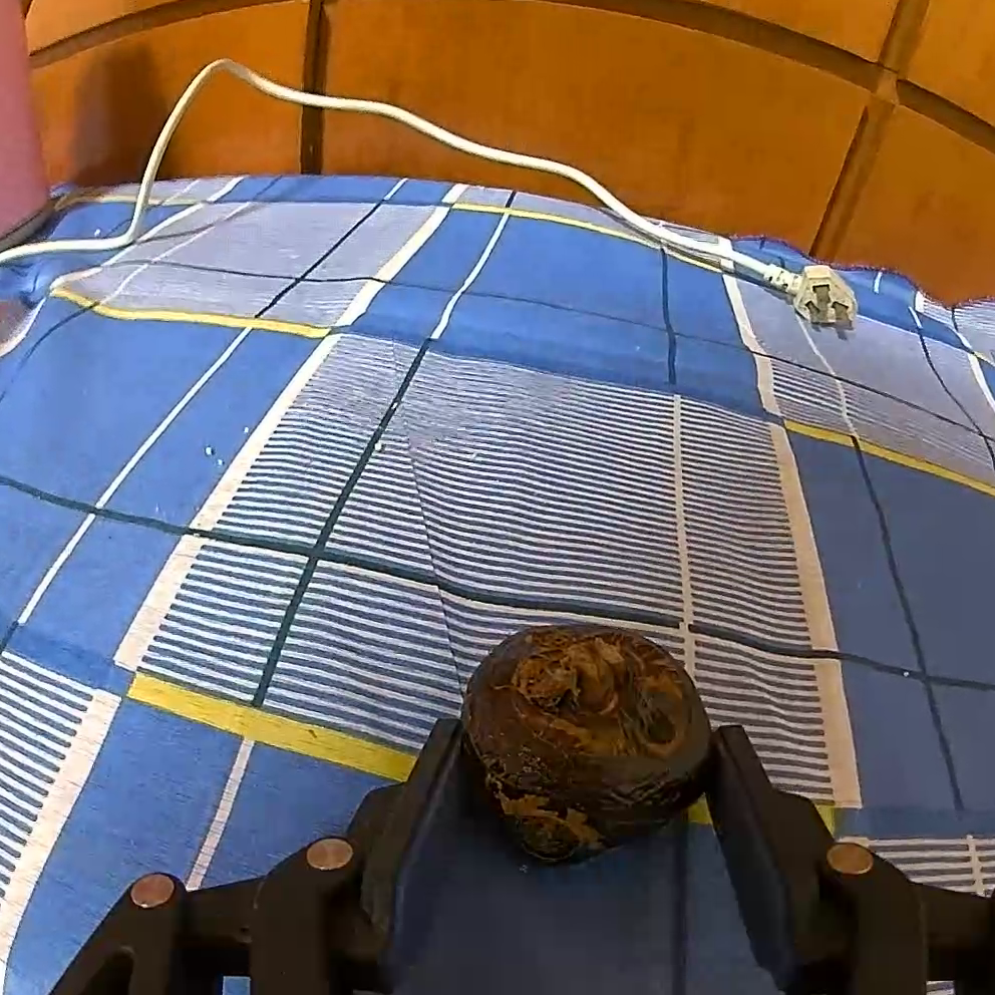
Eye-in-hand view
1. Find the true width of the dark brown wrinkled fruit.
[A] 0.09 m
[B] 0.04 m
[C] 0.18 m
B
2. depth check: the dark brown wrinkled fruit vs the blue checked tablecloth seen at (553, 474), which is farther
[A] the blue checked tablecloth
[B] the dark brown wrinkled fruit
A
